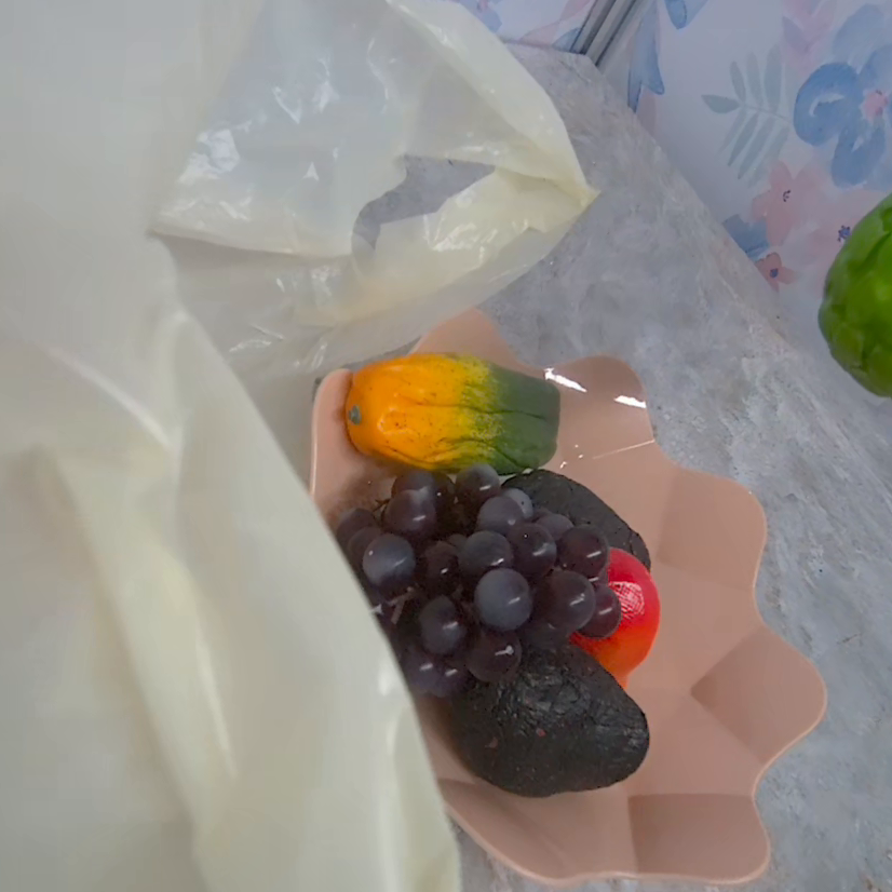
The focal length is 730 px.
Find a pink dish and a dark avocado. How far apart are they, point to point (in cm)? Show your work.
Pink dish: at (729, 689), depth ≈ 35.1 cm
Dark avocado: at (549, 734), depth ≈ 26.2 cm
Gap in the image plane ≈ 10.3 cm
Depth gap = 35.1 − 26.2 = 8.9 cm
Straight-line distance = √(gap in the image plane² + depth gap²) = √(10.3² + 8.9²) = 13.6 cm
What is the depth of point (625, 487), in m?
0.404
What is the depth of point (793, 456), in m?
0.544
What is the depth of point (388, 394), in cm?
28.6
